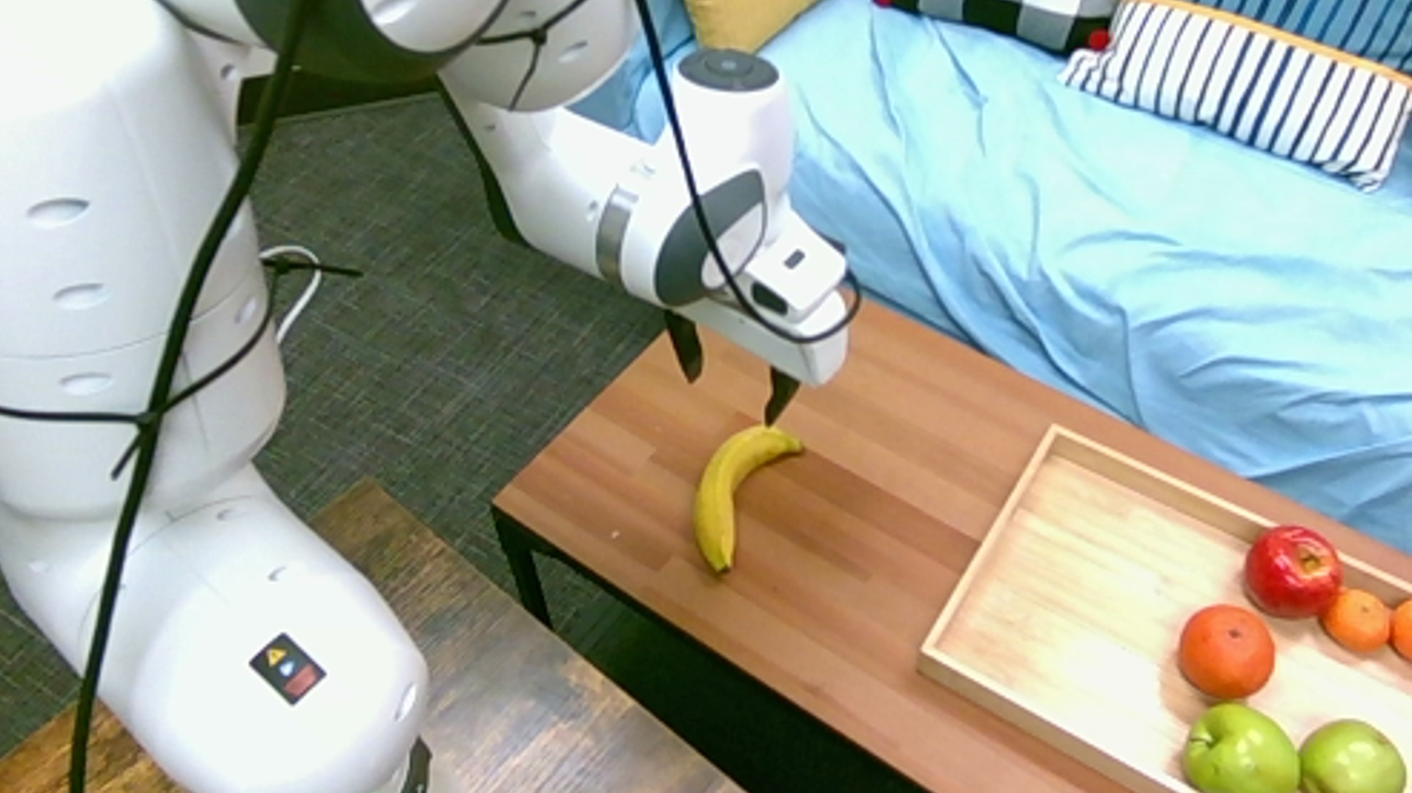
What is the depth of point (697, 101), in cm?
75.1
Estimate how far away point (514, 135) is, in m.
0.720
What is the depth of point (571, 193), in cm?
75.4
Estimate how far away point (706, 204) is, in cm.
73.2
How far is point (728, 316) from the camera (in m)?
0.926
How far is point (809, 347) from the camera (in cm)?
87.4
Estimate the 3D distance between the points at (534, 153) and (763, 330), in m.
0.247
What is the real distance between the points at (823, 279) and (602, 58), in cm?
33.9
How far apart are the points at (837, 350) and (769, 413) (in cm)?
12.2
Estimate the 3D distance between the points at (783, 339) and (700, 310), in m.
0.085
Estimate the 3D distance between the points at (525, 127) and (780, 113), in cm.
17.2
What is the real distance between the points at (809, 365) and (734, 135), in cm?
21.8
